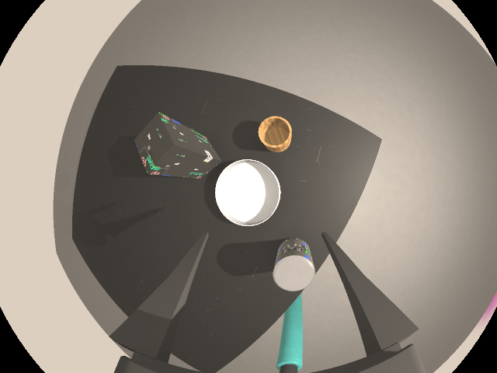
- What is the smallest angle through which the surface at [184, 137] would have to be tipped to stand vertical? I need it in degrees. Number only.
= 0
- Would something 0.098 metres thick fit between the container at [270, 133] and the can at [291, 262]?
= Yes.
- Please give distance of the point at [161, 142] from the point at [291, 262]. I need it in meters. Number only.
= 0.285
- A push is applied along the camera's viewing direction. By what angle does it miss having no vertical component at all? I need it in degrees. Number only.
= 76
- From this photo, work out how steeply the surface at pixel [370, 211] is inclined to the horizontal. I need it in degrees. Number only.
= 0
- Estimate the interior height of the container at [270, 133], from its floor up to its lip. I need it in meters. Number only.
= 0.051
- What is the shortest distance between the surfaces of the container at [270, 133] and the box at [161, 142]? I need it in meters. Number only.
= 0.108
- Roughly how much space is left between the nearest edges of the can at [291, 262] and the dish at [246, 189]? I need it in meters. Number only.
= 0.065
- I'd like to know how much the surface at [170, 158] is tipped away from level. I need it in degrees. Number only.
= 90
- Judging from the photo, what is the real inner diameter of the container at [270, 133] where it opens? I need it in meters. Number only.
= 0.058
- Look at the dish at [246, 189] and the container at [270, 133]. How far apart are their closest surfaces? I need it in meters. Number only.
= 0.034
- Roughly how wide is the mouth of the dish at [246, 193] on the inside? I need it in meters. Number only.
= 0.139
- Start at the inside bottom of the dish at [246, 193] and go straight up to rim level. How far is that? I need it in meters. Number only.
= 0.027
